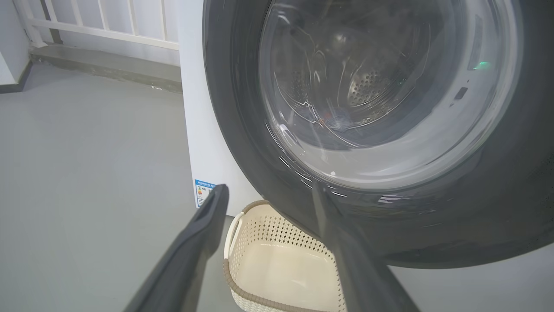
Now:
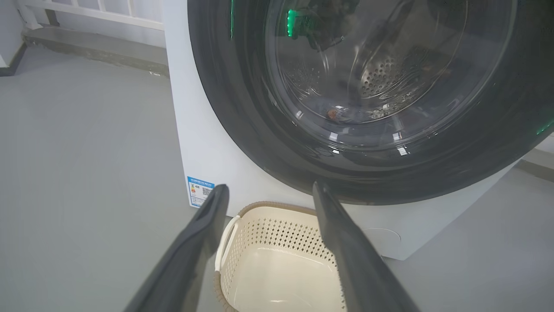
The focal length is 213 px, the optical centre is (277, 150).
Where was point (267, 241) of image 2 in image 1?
[268, 237]
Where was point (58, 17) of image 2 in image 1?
[62, 35]
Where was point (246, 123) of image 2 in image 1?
[248, 129]
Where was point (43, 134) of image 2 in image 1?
[53, 146]
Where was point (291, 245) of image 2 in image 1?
[290, 241]
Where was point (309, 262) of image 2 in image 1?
[307, 256]
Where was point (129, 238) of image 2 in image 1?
[140, 239]
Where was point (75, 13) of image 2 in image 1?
[80, 32]
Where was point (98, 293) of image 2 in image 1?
[115, 288]
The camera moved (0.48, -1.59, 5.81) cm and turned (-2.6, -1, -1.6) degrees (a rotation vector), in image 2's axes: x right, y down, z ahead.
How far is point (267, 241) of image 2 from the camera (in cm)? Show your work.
Match in image 1: (268, 237)
Lens distortion: small
With the camera's turn undone = (268, 237) rotated by (2.6, 1, 1.6) degrees = (270, 226)
Parallax in y = 226 - 241 = -15 px
Pixels from centre = 226 - 150 = 76 px
Depth = (focal length × move down - pixels from centre × move ahead) / parallax = (213 × (-1.59) - 76 × 5.81) / (-15) = (-338.67 - 441.56) / (-15) = -780.23 / (-15) = 52.0 cm
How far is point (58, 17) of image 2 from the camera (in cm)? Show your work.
Match in image 1: (62, 35)
Lens distortion: too large to triangulate
Depth by eye ≈ 118.2 cm
